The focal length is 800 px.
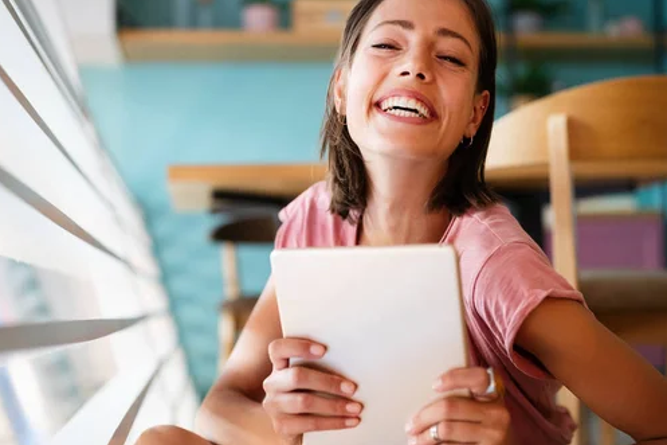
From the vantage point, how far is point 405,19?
0.92m

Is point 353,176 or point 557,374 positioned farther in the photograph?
point 353,176

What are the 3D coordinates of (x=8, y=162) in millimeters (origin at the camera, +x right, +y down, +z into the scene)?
(-298, -55, 742)

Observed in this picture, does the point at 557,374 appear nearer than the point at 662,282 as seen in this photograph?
Yes

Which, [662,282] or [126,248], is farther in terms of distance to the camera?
[126,248]

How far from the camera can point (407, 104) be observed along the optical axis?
88 centimetres

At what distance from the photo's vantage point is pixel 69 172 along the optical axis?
99 cm

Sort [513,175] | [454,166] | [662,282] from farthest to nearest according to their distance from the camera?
[513,175], [662,282], [454,166]

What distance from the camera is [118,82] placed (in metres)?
3.68

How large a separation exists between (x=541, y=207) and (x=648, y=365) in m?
1.46

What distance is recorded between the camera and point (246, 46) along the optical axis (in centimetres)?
355

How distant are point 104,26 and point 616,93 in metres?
2.62

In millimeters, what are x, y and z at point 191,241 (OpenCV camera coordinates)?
(-644, 86, 3631)

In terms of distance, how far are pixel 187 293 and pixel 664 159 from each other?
2.66 metres

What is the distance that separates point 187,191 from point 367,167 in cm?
109

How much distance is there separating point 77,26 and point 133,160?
0.64 m

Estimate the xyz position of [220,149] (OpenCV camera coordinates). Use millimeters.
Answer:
(-525, -338, 3738)

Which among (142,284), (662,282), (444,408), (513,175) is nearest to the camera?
(444,408)

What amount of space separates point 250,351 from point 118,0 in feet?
9.98

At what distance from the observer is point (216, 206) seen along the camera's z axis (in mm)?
2277

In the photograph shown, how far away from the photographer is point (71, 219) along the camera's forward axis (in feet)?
3.06

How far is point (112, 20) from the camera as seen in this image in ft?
11.0

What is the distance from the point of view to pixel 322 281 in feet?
2.14
